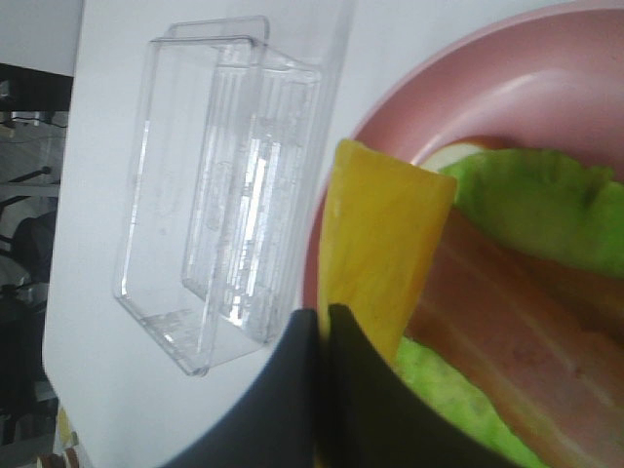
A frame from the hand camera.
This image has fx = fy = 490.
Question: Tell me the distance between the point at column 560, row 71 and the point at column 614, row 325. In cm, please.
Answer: 8.6 cm

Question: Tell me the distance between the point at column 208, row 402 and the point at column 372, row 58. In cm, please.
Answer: 25.6 cm

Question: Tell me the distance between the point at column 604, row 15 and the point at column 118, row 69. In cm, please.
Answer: 47.0 cm

